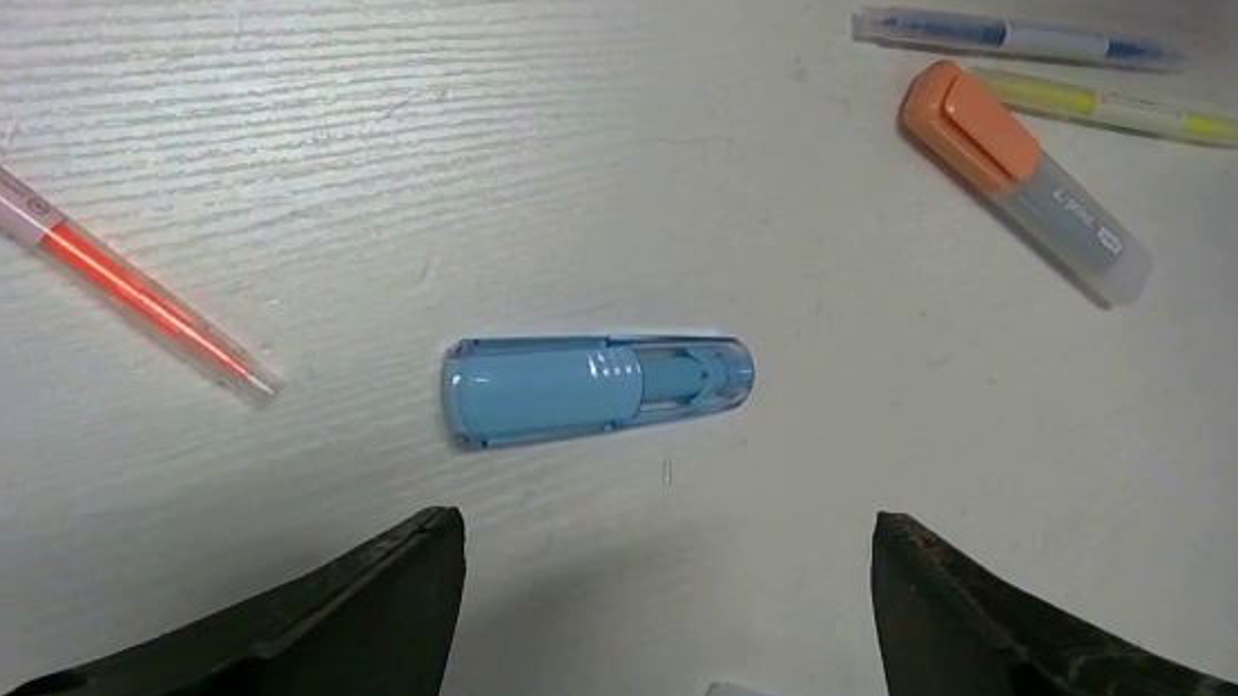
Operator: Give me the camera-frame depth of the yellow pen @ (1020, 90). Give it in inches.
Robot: 11.2in
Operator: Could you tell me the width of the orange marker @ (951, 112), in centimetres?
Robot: 2.2cm
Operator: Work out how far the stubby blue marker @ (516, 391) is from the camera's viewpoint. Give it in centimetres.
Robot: 21.4cm
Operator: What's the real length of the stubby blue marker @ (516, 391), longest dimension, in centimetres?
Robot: 8.5cm
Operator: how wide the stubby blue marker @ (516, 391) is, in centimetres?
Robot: 2.4cm
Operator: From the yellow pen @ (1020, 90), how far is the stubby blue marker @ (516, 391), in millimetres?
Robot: 195mm
